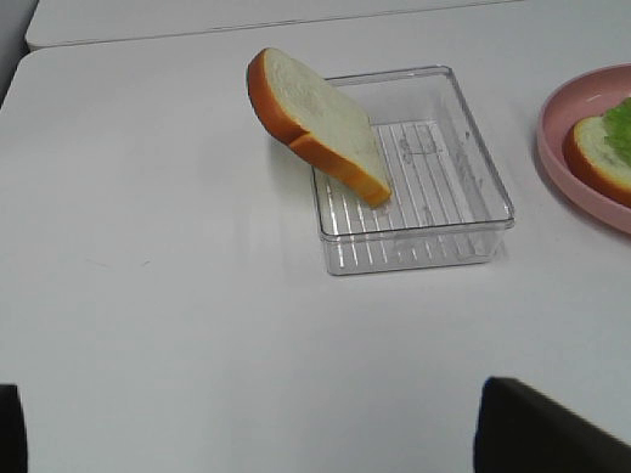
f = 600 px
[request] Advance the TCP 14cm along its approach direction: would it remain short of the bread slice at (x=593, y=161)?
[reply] Yes
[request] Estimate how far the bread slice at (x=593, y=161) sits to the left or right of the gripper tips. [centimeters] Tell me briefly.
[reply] Probably 26.9cm to the right.
